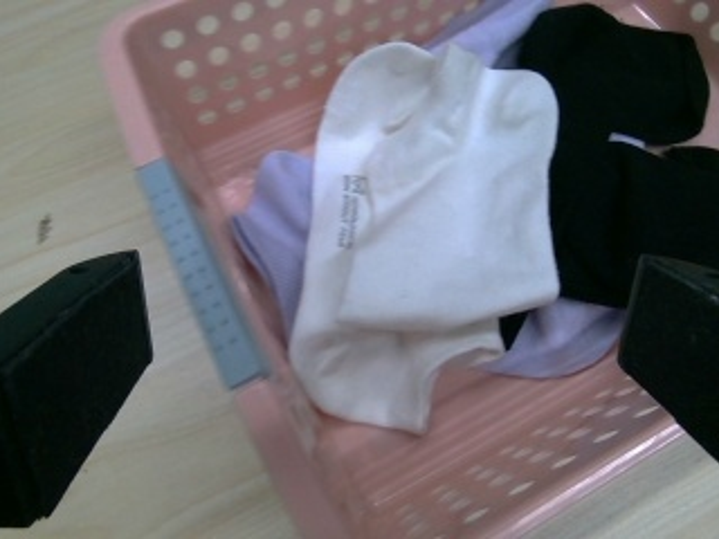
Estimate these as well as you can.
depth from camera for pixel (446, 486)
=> 19.5 cm
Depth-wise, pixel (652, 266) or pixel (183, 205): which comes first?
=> pixel (652, 266)
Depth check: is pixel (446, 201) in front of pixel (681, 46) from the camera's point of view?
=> yep
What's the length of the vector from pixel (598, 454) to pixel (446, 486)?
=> 7.6 cm
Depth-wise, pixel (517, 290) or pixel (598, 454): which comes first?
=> pixel (598, 454)
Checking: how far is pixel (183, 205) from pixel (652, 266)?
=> 12.6 cm
